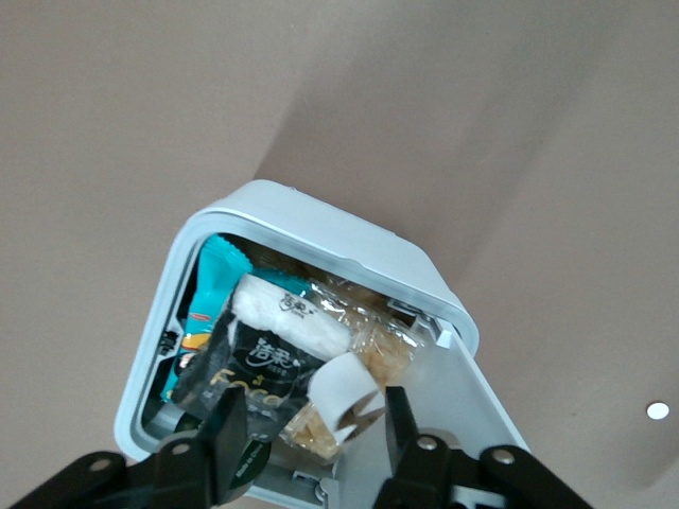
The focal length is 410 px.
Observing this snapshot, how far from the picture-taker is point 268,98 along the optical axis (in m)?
0.27

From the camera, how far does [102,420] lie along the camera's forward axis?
14.06 inches

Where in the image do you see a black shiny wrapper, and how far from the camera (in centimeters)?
(246, 371), 16.9 centimeters

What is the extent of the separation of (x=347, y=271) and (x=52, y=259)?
25.1 cm

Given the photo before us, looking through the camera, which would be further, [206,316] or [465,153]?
[465,153]

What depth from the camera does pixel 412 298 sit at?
0.19m

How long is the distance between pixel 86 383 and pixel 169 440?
285 millimetres

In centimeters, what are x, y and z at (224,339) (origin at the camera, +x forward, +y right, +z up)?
(16.4, -4.7, -3.3)

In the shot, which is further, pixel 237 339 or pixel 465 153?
pixel 465 153

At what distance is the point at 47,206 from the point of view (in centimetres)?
29.2

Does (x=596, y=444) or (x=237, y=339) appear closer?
(x=237, y=339)

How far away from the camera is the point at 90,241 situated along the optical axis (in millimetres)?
301

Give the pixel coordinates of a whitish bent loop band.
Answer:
(345, 390)

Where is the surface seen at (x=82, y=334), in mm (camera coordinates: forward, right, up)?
(328, -210, -63)

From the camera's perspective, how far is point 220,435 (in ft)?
0.41

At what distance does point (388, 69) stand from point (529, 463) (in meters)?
0.24

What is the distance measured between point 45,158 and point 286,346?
0.24 meters

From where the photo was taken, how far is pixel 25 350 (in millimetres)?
333

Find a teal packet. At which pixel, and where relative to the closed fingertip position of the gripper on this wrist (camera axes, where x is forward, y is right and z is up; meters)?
[212, 281], offset (0.023, -0.048, 0.048)

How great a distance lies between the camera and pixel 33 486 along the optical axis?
381 millimetres
